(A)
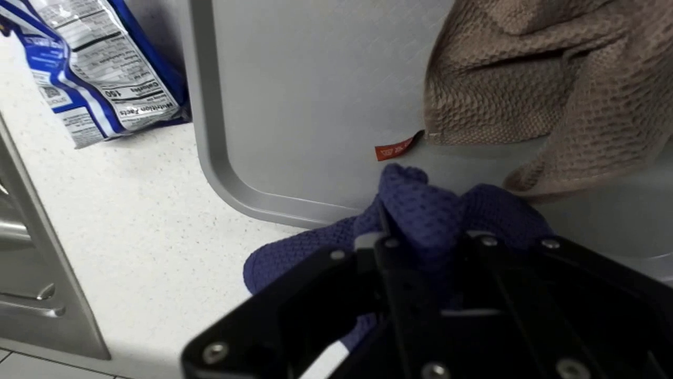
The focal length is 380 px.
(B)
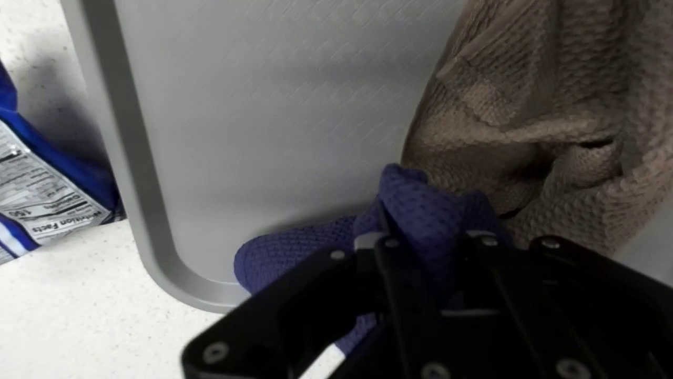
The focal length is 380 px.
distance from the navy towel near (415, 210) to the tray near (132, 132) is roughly 19.4 cm
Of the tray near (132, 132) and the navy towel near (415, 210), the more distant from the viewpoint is the tray.
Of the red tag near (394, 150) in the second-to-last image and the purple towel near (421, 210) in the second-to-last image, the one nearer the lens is the purple towel.
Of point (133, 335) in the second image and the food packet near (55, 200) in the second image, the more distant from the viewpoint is point (133, 335) in the second image.
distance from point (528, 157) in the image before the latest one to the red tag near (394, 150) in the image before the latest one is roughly 9.8 cm
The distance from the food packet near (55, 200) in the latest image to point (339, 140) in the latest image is 17.7 cm.
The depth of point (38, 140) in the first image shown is 39.7 cm.
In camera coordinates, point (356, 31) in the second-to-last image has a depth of 27.1 cm.
